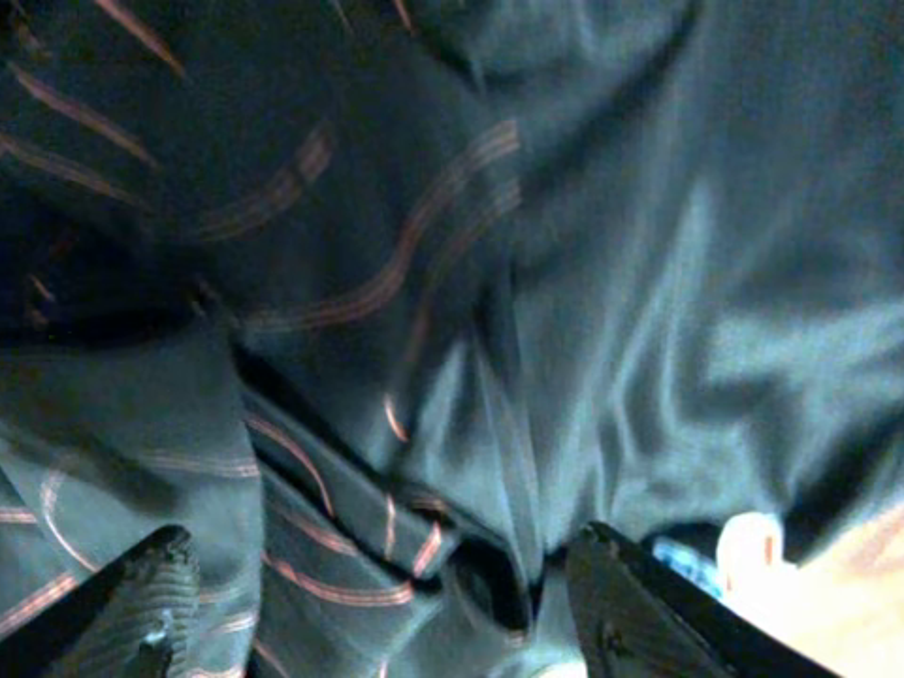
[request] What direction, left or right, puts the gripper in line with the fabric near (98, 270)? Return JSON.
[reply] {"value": "left"}
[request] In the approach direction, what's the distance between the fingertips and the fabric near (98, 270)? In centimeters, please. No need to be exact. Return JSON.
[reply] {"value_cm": 3}
